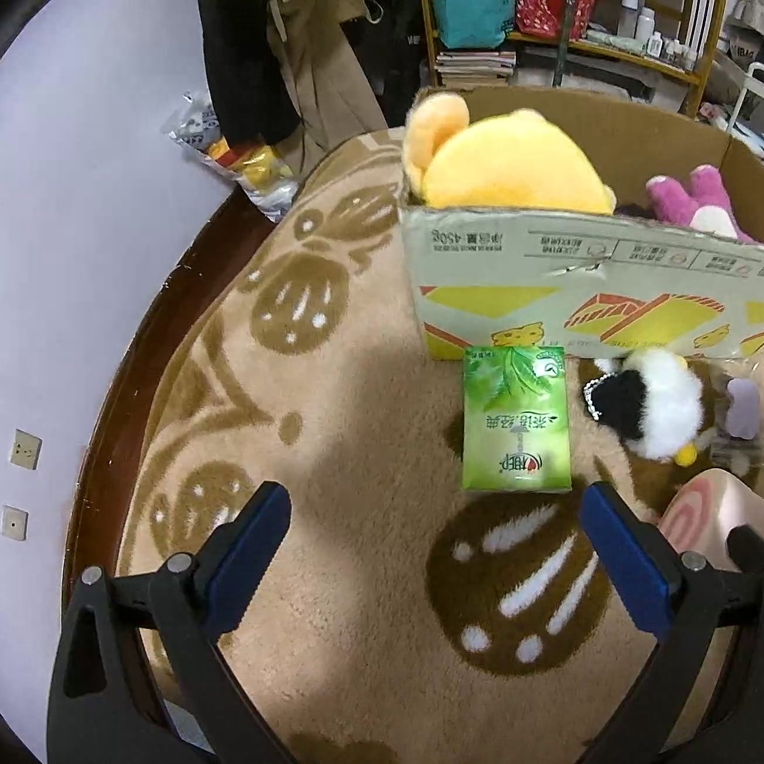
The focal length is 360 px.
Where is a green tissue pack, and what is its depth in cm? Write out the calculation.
Pixel: (515, 388)
Edge pixels: (516, 490), (517, 346)
Size in pixels = sqrt((517 - 516)^2 + (490 - 346)^2) = 144 px
True size ≈ 7.2 cm
Distance from the camera = focal length * true size / size in pixels = 360 * 7.2 / 144 = 18.0 cm
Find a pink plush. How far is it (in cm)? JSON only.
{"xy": [704, 210], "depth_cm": 16.8}
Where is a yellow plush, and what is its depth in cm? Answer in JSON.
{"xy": [508, 160], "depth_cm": 11.0}
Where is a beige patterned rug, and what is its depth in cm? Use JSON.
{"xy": [374, 646], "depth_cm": 16.1}
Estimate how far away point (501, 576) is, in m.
0.17
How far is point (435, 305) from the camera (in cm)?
16.4
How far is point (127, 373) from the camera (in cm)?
71.9
